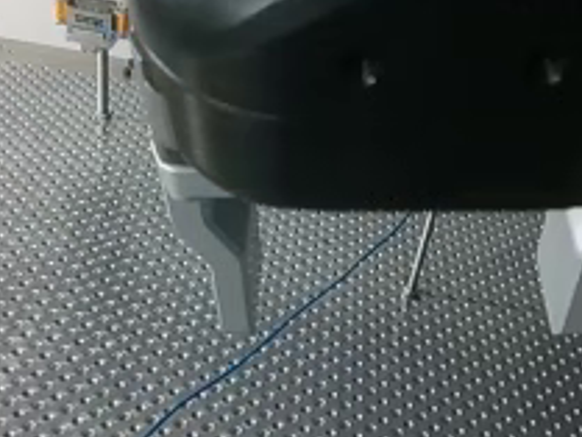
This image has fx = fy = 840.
**Question:** In terms of depth, which comes first from the camera: the thin post at (101, 82) or the point at (179, 357)? Tell me briefly.
**Answer:** the point at (179, 357)

**Question:** From this vantage point, how far off is the point at (73, 126), in mm? Answer in a sentence.
**Answer:** It's roughly 943 mm from the lens.

**Question:** what is distance of the point at (268, 424) to the camera
Give it in mm. Tell me briefly.
**Answer:** Maybe 613 mm.

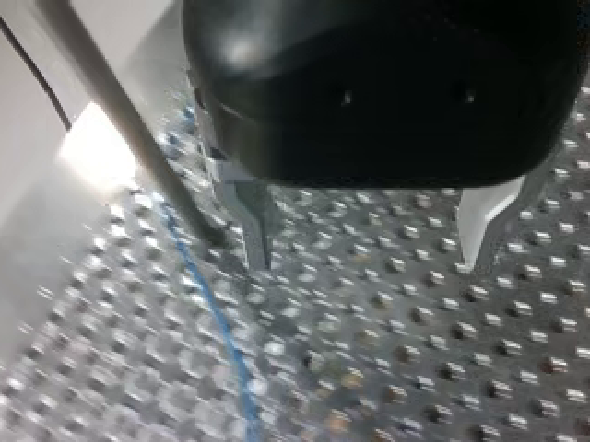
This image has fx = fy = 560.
**Question:** From this vantage point, how far off is the point at (295, 234), in mm? Answer in a sentence.
**Answer:** It's roughly 293 mm from the lens.

**Question:** what is distance of the point at (316, 249) to the camera
Give it in mm. Tell me briefly.
**Answer:** Maybe 287 mm.

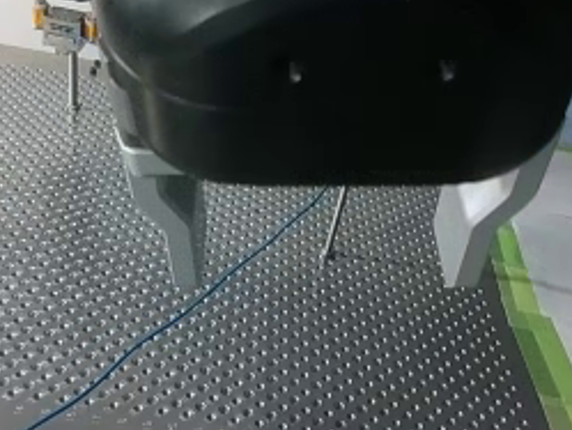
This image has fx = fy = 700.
**Question:** From this vantage point, how far off is the post at (334, 224), in mm? Answer in a sentence.
**Answer:** It's roughly 755 mm from the lens.

**Question:** what is distance of the point at (327, 392) to the camera
Give it in mm. Tell me briefly.
**Answer:** Maybe 612 mm.

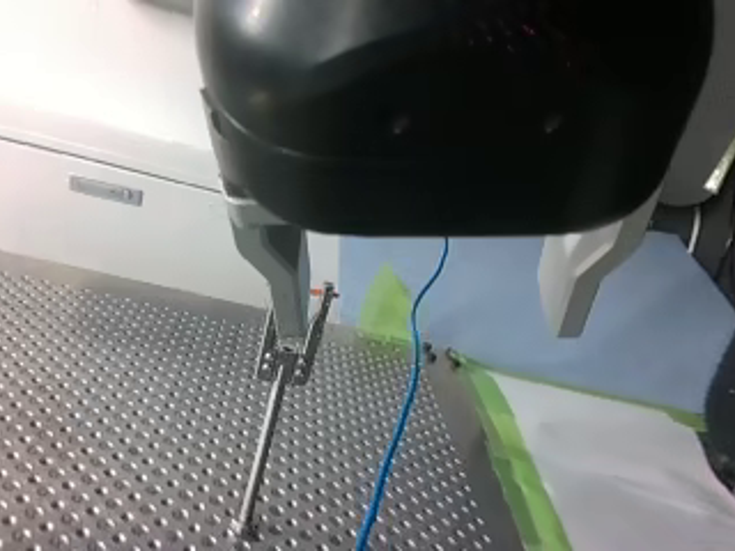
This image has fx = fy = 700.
**Question:** From this vantage point, how far off is the clip at (288, 350), in mm? Answer in a sentence.
**Answer:** It's roughly 408 mm from the lens.

**Question:** what is distance of the point at (382, 462) to the camera
Give it in mm. Tell me briefly.
**Answer:** Maybe 551 mm.

